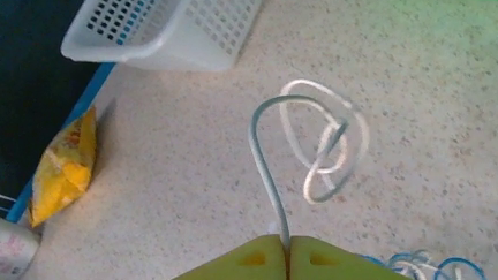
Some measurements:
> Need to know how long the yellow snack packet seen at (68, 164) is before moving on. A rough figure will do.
16 cm
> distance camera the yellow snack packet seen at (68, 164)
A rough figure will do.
54 cm
